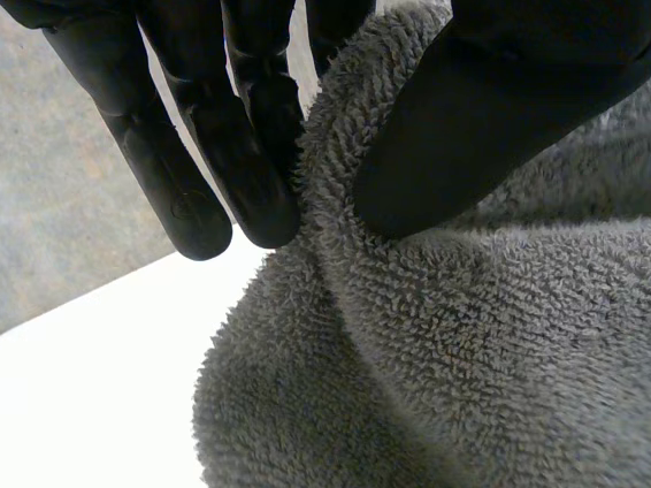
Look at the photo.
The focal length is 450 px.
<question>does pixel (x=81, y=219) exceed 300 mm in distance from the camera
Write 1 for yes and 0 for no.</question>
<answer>1</answer>
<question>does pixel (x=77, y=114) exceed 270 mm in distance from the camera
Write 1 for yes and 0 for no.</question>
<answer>1</answer>
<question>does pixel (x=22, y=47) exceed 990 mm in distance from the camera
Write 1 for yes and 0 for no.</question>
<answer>0</answer>
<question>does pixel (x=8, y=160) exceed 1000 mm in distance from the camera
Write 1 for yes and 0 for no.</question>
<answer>0</answer>
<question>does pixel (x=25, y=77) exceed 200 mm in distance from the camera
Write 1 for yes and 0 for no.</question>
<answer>1</answer>
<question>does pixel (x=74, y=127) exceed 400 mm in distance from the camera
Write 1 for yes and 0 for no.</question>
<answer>1</answer>
